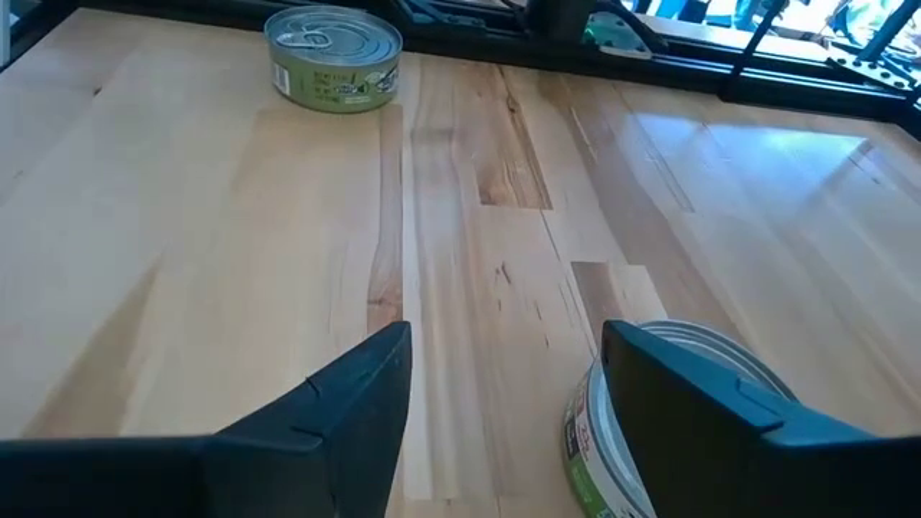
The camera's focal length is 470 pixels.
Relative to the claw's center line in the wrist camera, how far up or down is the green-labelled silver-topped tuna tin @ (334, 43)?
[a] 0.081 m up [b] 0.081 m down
[a] 0.081 m up
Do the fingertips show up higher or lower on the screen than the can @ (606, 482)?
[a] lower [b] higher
[b] higher
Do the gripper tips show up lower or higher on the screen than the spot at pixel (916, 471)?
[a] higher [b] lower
[a] higher
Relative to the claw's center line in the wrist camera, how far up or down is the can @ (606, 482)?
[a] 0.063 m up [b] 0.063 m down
[b] 0.063 m down
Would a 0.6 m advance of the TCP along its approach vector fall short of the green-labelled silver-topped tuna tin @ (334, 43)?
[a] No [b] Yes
[a] No
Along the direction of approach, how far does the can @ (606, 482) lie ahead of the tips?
0.018 m
